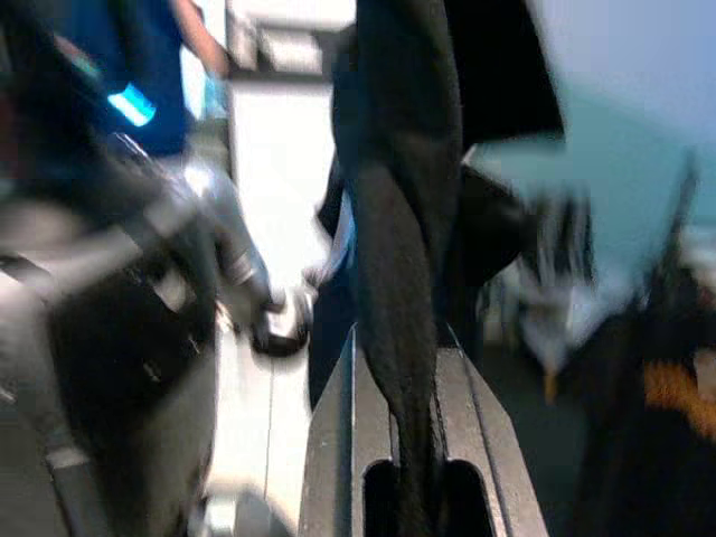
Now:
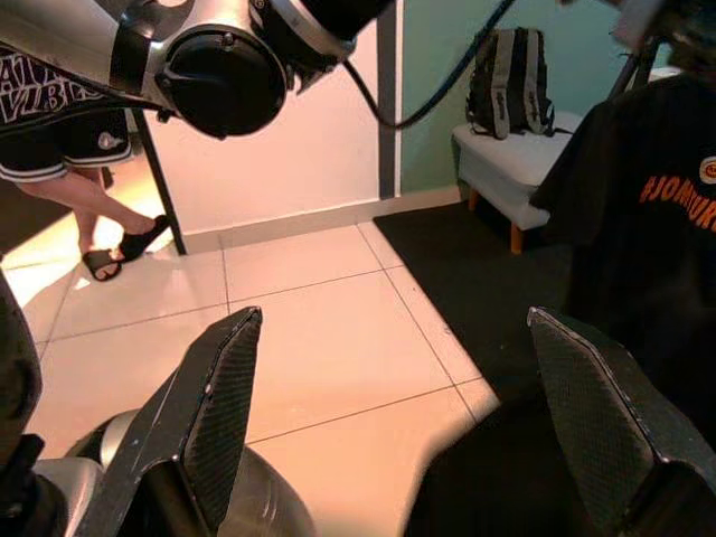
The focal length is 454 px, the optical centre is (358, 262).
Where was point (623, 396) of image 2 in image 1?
on the gripper
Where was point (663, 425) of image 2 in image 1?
on the gripper
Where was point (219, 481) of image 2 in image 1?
on the gripper
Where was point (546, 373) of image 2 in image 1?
on the gripper
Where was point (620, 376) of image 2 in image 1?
on the gripper
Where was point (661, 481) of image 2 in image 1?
on the gripper
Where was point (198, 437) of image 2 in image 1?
on the gripper
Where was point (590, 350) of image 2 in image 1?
on the gripper
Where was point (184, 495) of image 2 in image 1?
on the gripper
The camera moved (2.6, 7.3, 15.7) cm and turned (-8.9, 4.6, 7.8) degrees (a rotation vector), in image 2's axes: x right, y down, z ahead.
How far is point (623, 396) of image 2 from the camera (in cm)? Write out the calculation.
In image 1: it moves with the camera, so can't triangulate
Estimated depth ≈ 7.5 cm
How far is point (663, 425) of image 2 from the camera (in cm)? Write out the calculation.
In image 1: it moves with the camera, so can't triangulate
Estimated depth ≈ 6.9 cm
